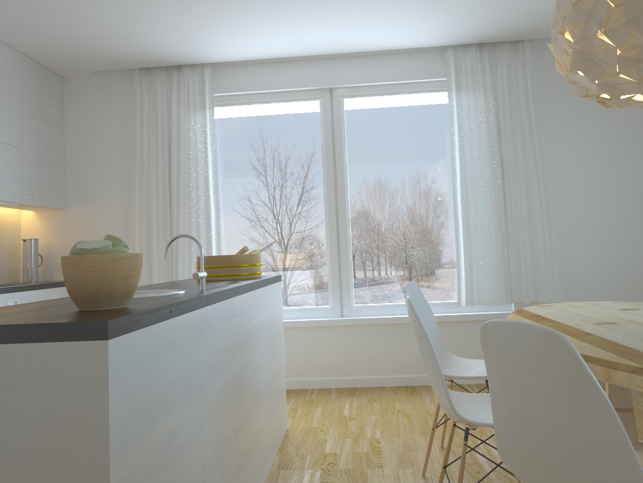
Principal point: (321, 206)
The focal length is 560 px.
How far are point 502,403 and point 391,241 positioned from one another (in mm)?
3285

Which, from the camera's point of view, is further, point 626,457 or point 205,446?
point 205,446

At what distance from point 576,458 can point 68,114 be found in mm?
4748

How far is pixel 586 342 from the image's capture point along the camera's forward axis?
6.19ft

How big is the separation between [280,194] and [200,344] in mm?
2996

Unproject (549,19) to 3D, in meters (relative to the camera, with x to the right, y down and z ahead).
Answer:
(1.67, -1.37, 4.09)

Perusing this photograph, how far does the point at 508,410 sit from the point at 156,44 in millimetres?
3759

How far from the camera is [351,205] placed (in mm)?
4653

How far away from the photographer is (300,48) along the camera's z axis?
14.5 ft

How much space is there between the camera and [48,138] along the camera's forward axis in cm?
455

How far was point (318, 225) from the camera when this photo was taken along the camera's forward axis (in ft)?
15.3

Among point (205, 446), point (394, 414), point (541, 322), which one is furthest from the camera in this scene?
point (394, 414)

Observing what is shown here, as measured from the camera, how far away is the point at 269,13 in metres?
3.76

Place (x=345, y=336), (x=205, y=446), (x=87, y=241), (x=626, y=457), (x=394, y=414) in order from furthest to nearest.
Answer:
(x=345, y=336) > (x=394, y=414) > (x=205, y=446) > (x=87, y=241) > (x=626, y=457)

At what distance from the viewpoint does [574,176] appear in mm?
4441

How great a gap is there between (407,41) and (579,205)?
1.89 m

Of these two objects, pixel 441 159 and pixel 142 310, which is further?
pixel 441 159

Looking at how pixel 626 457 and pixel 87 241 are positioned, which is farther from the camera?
pixel 87 241

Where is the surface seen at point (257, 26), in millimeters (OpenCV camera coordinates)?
(-460, -1281, 3968)

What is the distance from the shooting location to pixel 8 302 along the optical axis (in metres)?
3.62

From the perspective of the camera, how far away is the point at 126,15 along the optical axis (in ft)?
12.1

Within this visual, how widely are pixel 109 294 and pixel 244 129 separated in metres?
3.48

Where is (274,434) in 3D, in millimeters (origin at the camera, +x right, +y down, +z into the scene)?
(-253, 1217, 2972)
